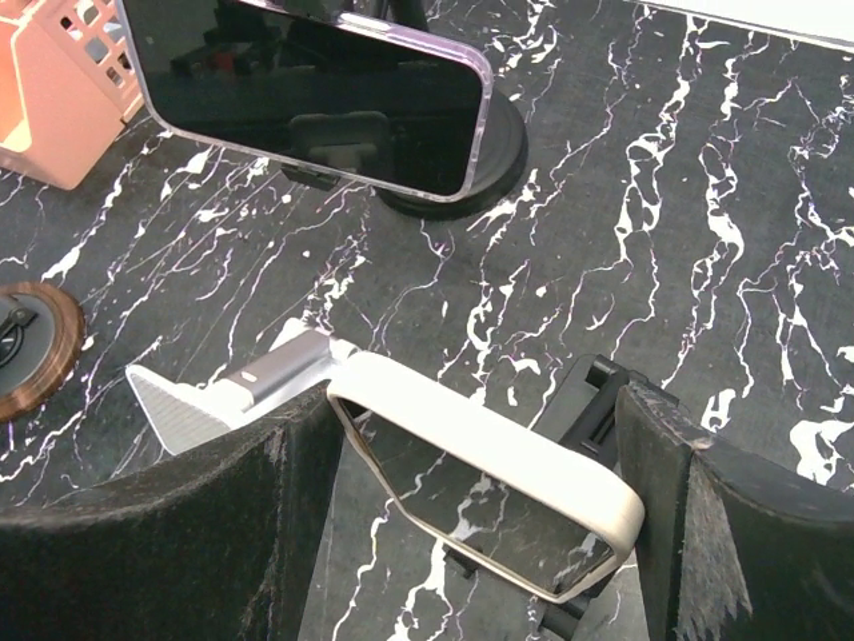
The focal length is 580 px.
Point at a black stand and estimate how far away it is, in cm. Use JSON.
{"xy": [503, 152], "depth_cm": 37.9}
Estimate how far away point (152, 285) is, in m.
0.377
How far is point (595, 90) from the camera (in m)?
0.414
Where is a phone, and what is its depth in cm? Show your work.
Position in the image: (346, 94)
Edge pixels: (130, 40), (482, 130)
Apparent size = sqrt((482 - 130)**2 + (130 - 40)**2) = 363 px
Real size ~ 15.0 cm
Depth = focal length * real size / apparent size = 580 * 15.0 / 363 = 24.0 cm
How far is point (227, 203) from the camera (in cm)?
39.9
